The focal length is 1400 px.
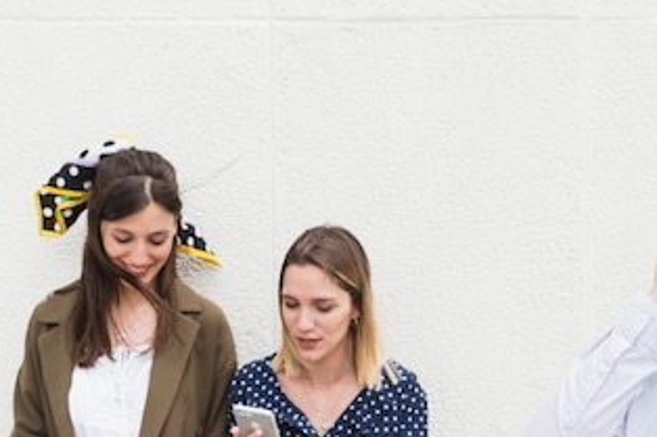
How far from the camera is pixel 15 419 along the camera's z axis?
4.06 meters

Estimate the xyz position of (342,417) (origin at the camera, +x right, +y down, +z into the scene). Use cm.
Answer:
(4, 56, 394)

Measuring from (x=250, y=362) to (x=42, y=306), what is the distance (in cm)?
63

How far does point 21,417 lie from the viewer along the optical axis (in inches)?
160

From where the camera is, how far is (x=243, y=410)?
364 centimetres

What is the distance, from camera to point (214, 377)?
4.11 meters

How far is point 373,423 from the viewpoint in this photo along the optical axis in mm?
3938

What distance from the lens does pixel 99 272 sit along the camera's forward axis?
4.06 m

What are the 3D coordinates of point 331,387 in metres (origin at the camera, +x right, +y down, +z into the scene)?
(0.01, 0.49, 4.04)

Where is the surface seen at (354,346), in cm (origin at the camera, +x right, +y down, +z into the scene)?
(8, 37, 407)

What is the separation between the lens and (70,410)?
3975 millimetres

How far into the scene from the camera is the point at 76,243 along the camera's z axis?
4446 mm

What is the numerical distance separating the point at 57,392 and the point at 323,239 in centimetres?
87

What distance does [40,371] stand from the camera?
4.07m

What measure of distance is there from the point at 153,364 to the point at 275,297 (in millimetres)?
527
